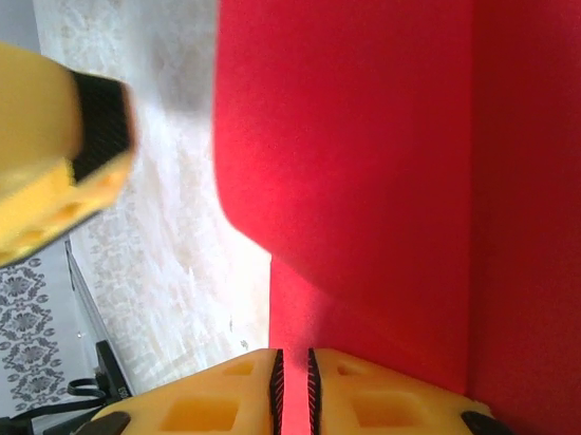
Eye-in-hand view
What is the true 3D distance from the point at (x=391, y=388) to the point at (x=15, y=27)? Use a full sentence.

The estimated distance from the point at (x=15, y=27) to the point at (x=391, y=388) is 56.2 centimeters.

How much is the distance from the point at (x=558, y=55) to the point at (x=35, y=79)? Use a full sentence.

The segment joining the point at (x=558, y=55) and the point at (x=35, y=79) has a length of 7.3 centimeters.

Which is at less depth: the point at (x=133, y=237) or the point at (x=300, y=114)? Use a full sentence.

Checking the point at (x=133, y=237) against the point at (x=300, y=114), the one with less depth is the point at (x=300, y=114).

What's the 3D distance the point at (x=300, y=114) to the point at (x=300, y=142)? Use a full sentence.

From the point at (x=300, y=114) to the point at (x=300, y=142) it is 0.6 centimeters.

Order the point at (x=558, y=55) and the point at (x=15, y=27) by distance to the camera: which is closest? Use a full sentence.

Depth-wise, of the point at (x=558, y=55) and the point at (x=15, y=27), the nearer is the point at (x=558, y=55).

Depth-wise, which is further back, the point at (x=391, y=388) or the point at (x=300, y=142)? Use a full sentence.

Ranking the point at (x=391, y=388) and the point at (x=300, y=142) by depth, the farther comes out as the point at (x=300, y=142).

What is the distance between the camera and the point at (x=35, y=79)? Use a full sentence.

Looking through the camera, the point at (x=35, y=79) is about 6.3 centimeters away.

